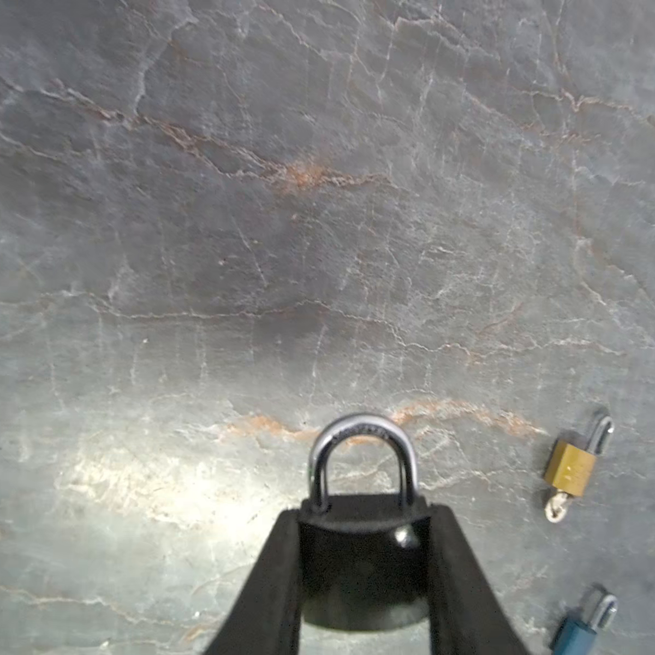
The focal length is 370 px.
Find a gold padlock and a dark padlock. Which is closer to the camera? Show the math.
Gold padlock: at (570, 469), depth ≈ 20.8 cm
Dark padlock: at (362, 535), depth ≈ 8.4 cm
Depths: 8.4 < 20.8
Answer: dark padlock
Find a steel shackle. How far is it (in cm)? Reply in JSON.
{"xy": [358, 424], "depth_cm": 9.5}
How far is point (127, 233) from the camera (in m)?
0.13
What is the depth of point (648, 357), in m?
0.23
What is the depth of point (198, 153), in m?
0.14
